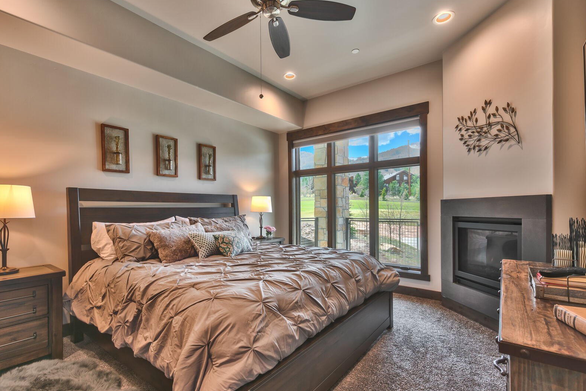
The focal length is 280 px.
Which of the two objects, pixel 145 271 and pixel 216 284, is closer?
pixel 216 284

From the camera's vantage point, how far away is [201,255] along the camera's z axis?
2619 millimetres

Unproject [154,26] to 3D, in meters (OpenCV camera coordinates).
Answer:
(-1.36, -1.64, 2.76)

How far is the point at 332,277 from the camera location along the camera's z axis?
6.59 ft

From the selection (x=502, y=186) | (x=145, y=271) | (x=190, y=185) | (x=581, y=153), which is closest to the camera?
(x=145, y=271)

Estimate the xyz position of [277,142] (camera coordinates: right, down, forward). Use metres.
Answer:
(-0.31, -0.99, 5.37)

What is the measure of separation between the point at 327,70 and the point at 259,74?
92cm

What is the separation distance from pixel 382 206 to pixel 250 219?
210cm

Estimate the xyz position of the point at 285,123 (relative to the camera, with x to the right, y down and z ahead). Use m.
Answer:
(-0.15, -1.17, 4.72)

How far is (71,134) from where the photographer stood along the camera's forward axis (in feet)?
8.74

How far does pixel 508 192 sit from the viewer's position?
2.78 metres

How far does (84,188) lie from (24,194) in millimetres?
607

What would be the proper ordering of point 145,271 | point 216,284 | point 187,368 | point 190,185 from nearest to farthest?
1. point 187,368
2. point 216,284
3. point 145,271
4. point 190,185

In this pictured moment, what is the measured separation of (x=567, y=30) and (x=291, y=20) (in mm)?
2248

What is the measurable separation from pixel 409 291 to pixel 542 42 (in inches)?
117

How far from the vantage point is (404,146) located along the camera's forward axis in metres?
4.15

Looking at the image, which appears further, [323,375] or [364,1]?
[364,1]

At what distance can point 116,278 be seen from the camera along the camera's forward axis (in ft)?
6.58

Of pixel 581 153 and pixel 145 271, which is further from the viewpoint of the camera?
pixel 581 153

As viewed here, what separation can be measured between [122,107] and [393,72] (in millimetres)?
3479

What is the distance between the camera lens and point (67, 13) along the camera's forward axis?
2137mm

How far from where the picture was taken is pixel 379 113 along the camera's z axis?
419cm

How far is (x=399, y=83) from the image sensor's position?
405cm
